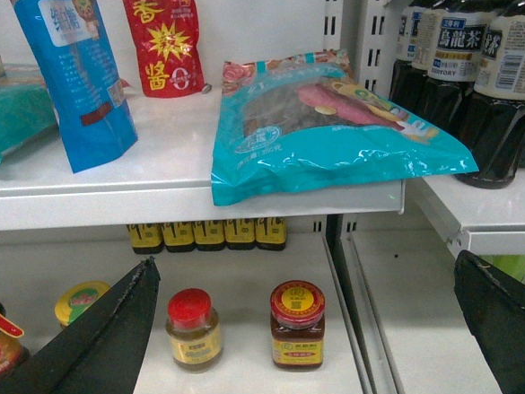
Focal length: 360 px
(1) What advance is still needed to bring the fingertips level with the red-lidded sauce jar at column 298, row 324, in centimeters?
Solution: 22.0 centimeters forward.
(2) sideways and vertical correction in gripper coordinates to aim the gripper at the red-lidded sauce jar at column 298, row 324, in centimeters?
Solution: The alignment correction needed for the red-lidded sauce jar at column 298, row 324 in the gripper's own frame is 2.6 centimeters right and 29.0 centimeters down.
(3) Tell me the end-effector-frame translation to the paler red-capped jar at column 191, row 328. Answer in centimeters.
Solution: The fingertips will meet the paler red-capped jar at column 191, row 328 after a gripper-frame move of 10.5 centimeters left, 29.9 centimeters down and 22.3 centimeters forward.
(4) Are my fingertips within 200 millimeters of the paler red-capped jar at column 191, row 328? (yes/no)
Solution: No.
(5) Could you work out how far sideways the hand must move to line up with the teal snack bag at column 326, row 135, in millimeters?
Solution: For the teal snack bag at column 326, row 135: 37 millimeters right.
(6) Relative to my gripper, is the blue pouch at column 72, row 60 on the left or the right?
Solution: Left!
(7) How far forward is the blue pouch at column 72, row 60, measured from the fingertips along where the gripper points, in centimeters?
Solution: About 23.5 centimeters, forward only.
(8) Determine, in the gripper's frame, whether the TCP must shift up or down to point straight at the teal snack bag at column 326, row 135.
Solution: In the gripper frame, pointing straight at the teal snack bag at column 326, row 135 requires the gripper to move down.
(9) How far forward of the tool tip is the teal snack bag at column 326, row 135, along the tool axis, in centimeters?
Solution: Approx. 20.1 centimeters.
